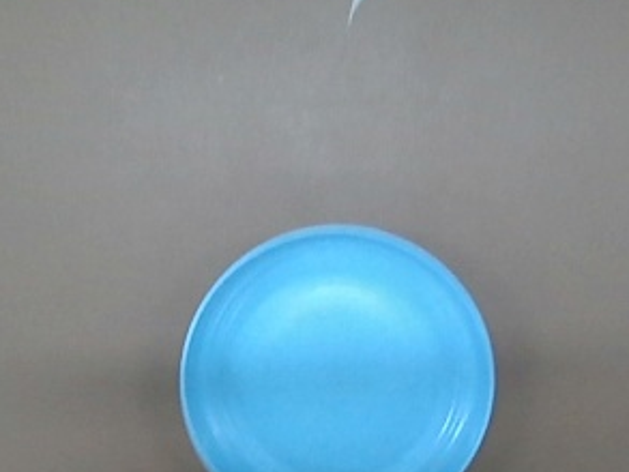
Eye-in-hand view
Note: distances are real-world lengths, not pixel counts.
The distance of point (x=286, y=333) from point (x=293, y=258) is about 0.049 metres.
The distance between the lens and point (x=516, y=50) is 0.538 metres.
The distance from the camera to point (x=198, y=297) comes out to 0.540 metres.
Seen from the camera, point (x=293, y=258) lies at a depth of 0.527 metres.
